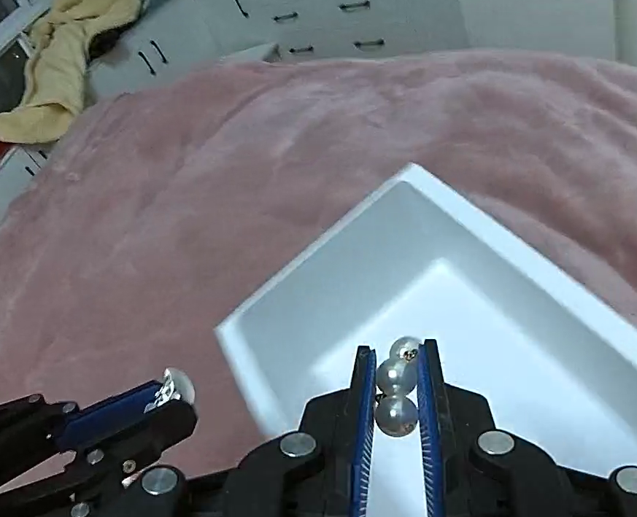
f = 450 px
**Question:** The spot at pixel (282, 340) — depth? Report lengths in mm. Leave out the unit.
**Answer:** 339

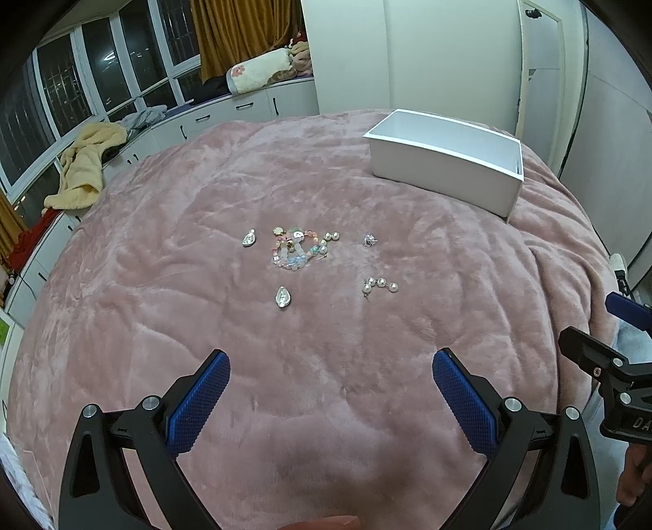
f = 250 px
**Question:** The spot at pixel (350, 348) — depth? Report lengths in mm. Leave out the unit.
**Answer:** 279

